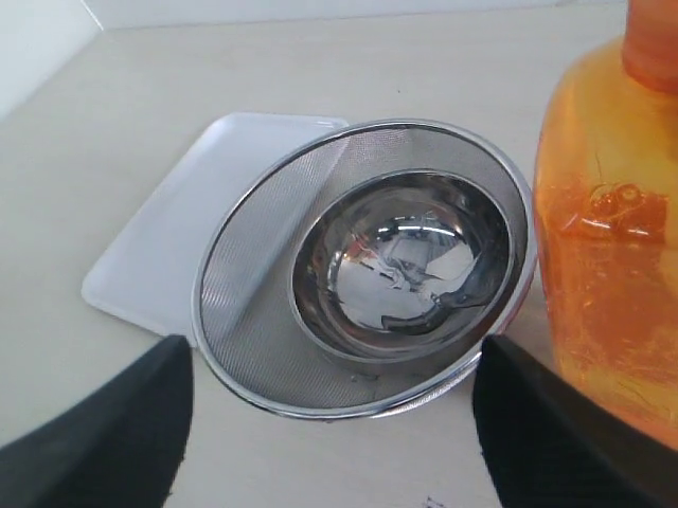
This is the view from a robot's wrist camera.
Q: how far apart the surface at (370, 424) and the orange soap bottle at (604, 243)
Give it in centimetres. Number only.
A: 22.0
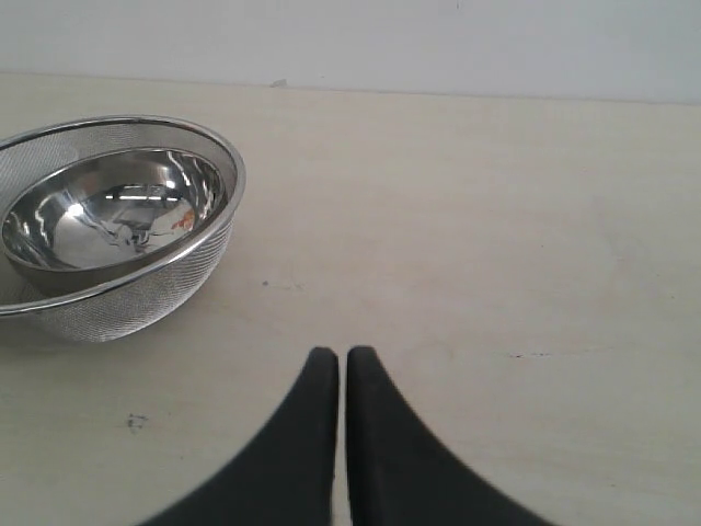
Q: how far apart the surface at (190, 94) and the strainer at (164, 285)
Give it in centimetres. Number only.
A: 42.9
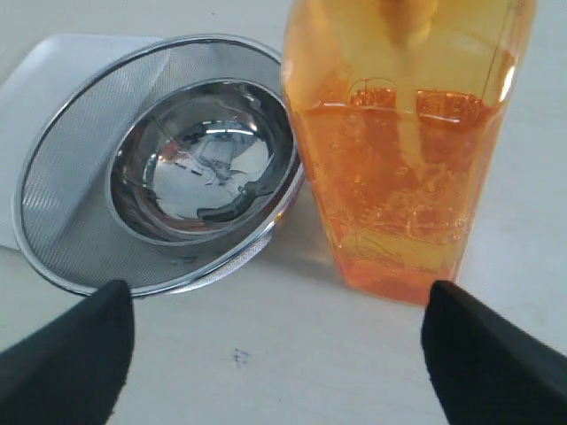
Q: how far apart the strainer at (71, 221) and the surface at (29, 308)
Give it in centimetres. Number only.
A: 7.4
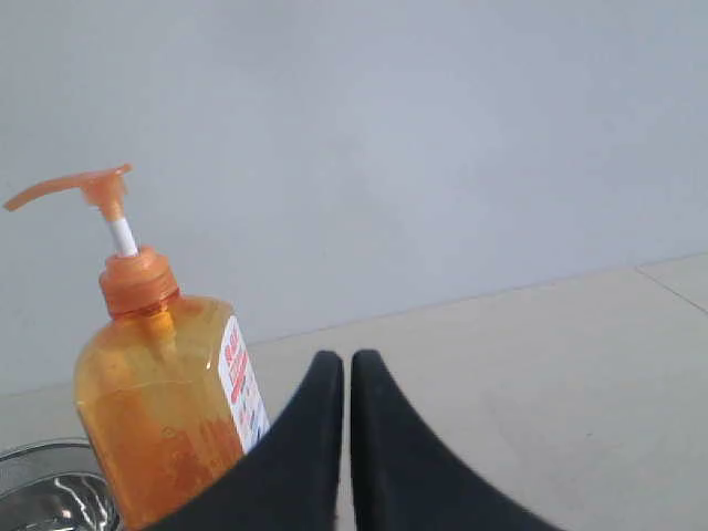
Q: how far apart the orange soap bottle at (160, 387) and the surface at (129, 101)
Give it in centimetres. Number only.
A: 42.7
